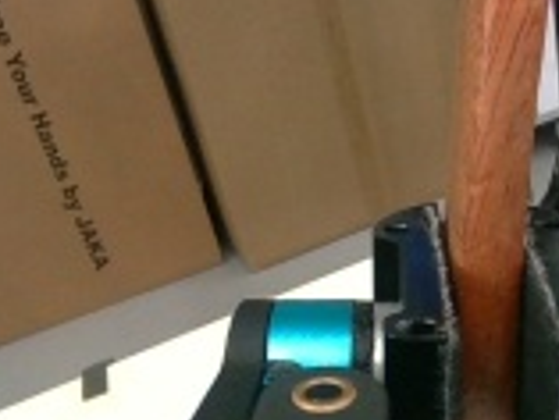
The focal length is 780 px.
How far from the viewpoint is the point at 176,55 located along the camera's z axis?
1.87 metres

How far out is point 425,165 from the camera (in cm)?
217.7

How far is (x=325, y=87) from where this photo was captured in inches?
78.56

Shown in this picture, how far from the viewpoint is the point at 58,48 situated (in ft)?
6.17

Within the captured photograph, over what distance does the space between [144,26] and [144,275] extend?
2.128ft

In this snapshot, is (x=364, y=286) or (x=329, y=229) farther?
(x=329, y=229)

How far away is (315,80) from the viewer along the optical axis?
198.1 cm

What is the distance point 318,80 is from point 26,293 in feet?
3.00

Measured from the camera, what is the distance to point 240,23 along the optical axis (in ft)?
6.15

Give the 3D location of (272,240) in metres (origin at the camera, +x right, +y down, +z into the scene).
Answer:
(-0.012, 0.082, 2.097)

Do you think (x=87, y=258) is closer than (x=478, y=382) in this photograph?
No

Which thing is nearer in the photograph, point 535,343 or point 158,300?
point 535,343

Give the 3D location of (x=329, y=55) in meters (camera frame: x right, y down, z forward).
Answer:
(0.131, -0.388, 1.968)

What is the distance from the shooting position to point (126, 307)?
2.10 m

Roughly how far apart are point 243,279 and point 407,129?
0.60m

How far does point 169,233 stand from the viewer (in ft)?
6.95

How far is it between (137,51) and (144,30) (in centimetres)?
5.4
